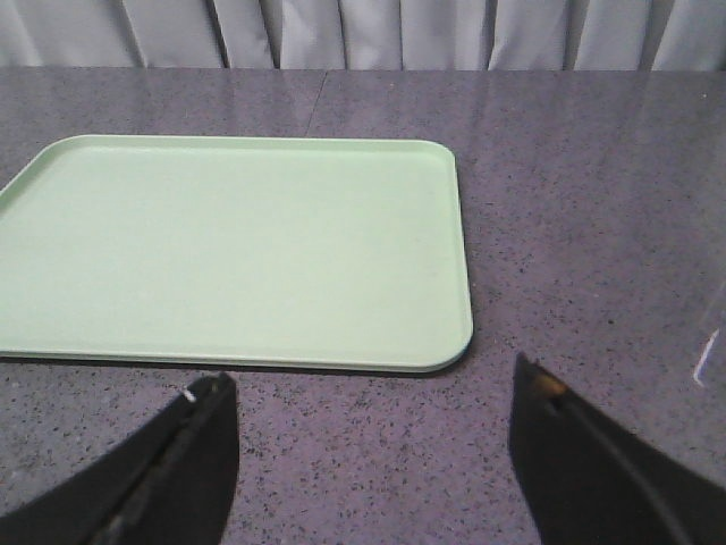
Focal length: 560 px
### The tray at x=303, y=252 closer than 0.7 m to the fingertips? (yes/no)
yes

